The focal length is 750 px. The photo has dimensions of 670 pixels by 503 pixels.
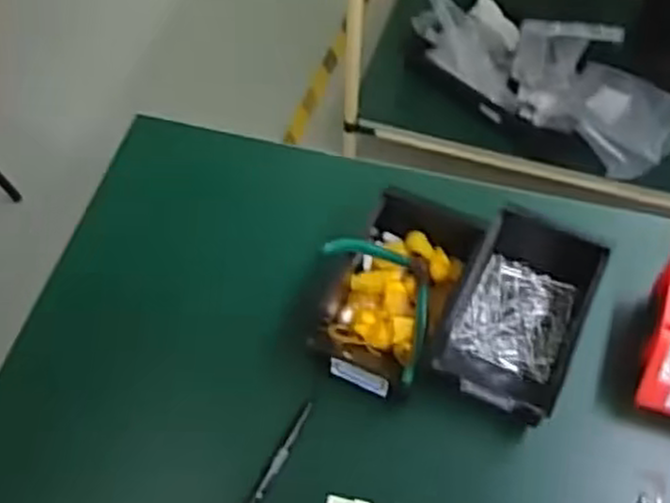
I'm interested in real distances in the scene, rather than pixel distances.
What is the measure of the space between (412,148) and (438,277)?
1.160 metres

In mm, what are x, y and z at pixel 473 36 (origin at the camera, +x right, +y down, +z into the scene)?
(332, -518, 1808)

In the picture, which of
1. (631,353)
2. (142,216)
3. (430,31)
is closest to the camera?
(631,353)

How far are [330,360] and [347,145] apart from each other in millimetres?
1220

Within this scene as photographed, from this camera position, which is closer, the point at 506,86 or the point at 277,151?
the point at 277,151

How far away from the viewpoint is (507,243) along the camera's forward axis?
776 millimetres

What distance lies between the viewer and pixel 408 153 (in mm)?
1839

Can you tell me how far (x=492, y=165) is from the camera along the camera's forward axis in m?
1.820

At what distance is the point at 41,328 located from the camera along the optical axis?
2.363ft

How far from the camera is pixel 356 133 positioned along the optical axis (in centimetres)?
181.4

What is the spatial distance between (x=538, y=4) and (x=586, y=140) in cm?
54.6

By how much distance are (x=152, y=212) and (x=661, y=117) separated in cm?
129.1

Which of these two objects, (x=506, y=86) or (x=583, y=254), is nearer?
(x=583, y=254)

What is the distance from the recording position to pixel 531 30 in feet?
5.320

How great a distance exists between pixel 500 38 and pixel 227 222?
1327mm

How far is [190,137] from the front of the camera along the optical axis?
786mm

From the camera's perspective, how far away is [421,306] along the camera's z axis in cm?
69.1

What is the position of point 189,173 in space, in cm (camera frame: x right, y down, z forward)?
(-15.6, -8.4, 79.5)

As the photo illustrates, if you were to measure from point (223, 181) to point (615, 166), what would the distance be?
1.093 meters

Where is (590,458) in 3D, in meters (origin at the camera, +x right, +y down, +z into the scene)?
(0.228, 0.184, 0.674)

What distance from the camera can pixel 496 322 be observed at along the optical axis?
713 mm

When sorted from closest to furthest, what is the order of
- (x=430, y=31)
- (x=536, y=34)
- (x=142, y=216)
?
(x=142, y=216), (x=536, y=34), (x=430, y=31)
